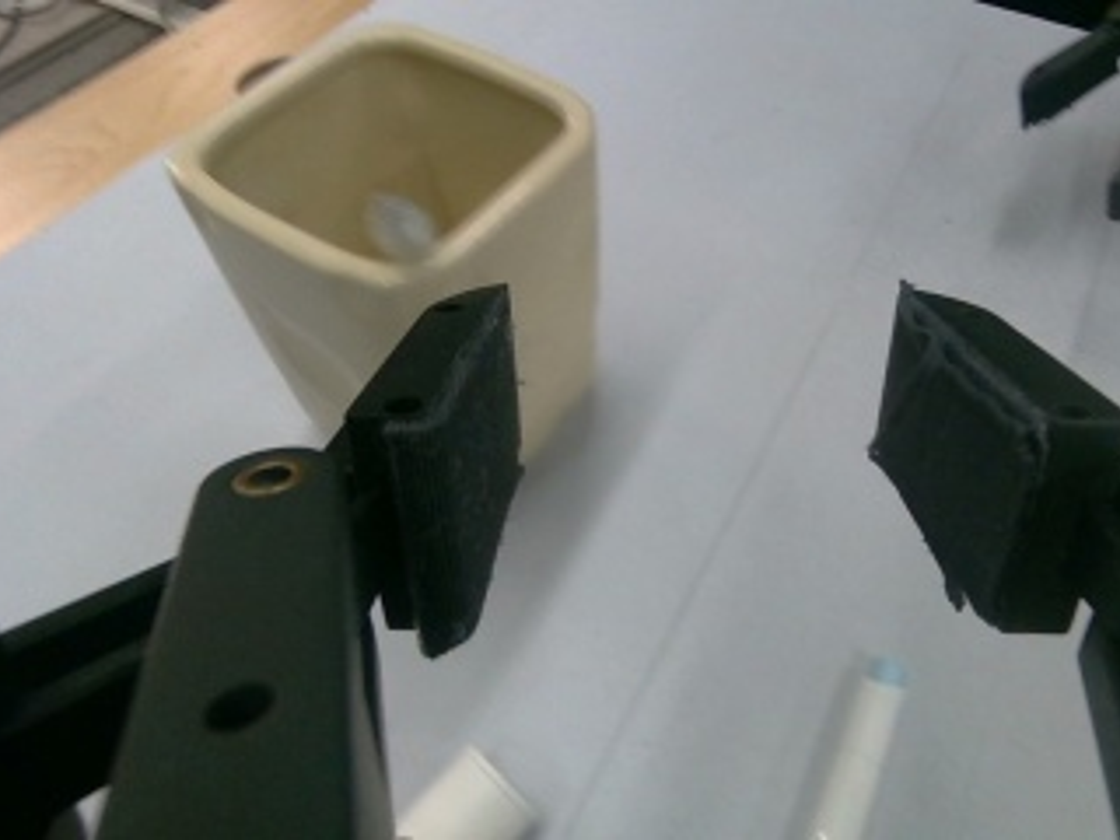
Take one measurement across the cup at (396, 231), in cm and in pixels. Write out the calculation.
Real size ≈ 10.1 cm
Edge pixels: (184, 198), (595, 263)
Size in pixels = √((595 − 184)² + (263 − 198)²) = 416 px
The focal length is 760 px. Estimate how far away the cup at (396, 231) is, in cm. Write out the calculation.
Depth = focal length × real size / size in pixels = 760 × 10.1 / 416 = 18.5 cm
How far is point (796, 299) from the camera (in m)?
0.305
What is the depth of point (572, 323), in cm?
22.7
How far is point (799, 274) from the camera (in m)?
0.313
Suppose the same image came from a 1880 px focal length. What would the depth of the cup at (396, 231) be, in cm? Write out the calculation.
Depth = focal length × real size / size in pixels = 1880 × 10.1 / 416 = 45.6 cm
